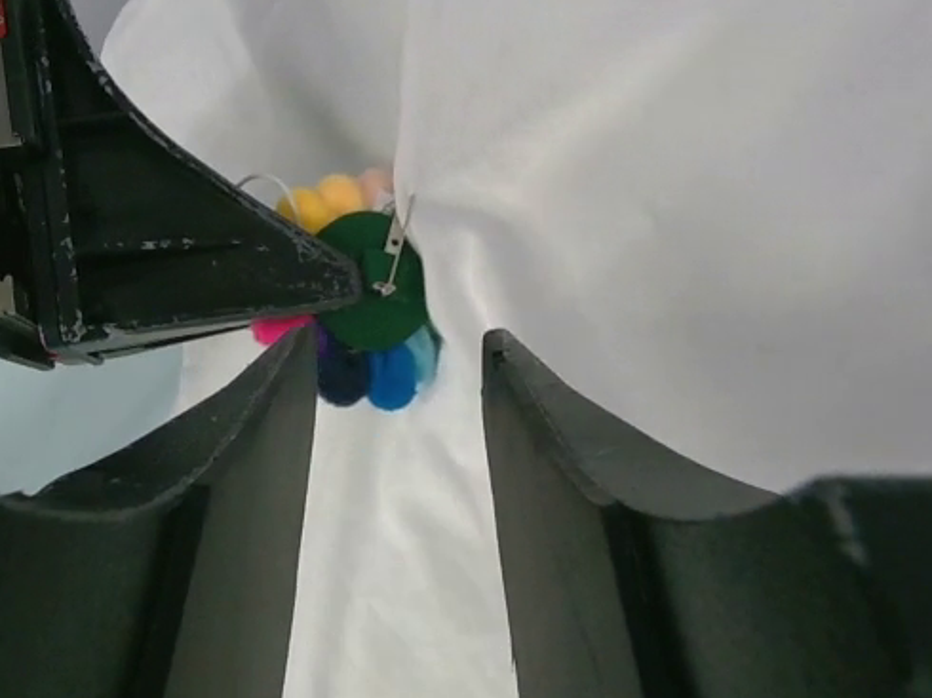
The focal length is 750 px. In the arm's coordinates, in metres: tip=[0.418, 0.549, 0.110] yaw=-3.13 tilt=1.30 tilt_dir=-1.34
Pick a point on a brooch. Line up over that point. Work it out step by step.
Brooch: pixel (368, 297)
Going straight down, the gripper lands at: (574, 388)
Gap right in the picture ≈ -0.052 m
Gap up in the picture ≈ 0.030 m
Picture right, in the arm's axes = (cos(yaw), sin(yaw)) = (cos(-3.13), sin(-3.13)) = (-1.000, -0.012)
Picture up, in the arm's axes = (-sin(yaw), cos(yaw)) = (0.012, -1.000)
Move = gap right × picture right + gap up × picture up = -0.052 × (-1.000, -0.012) + 0.030 × (0.012, -1.000) = (0.052, -0.029) m
Goal = tip + move = (0.418, 0.549) + (0.052, -0.029) = (0.470, 0.520) m
Length of the move = √(0.052² + (-0.029)²) = 0.060 m
Lined up before moving (within 0.02 m)? 0.060 ≥ 0.02, so no
